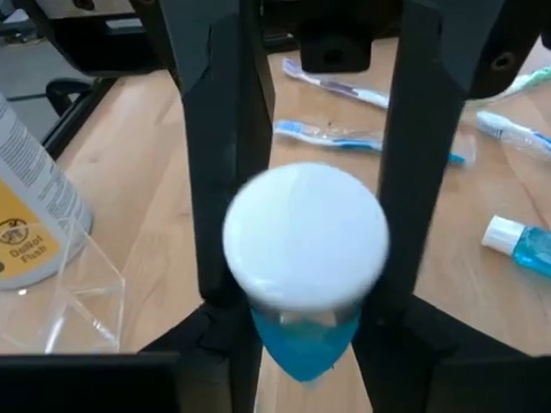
Which is nearer in depth, the white cap at (307, 234) or the spot at pixel (465, 238)? Answer: white cap at (307, 234)
For this photo, is the spot at pixel (440, 30) or the spot at pixel (473, 164) closer to the camera? Answer: spot at pixel (440, 30)
Camera-to-spot at pixel (103, 310) range (centimeters)? Just the number. Answer: 28.5
Give me the depth of the spot at pixel (51, 63). Measure in centimeters. Just the number. Answer: 304.1
Looking at this photo, what's the depth of the spot at pixel (429, 301) (centimeters)? Just the number. Answer: 24.5
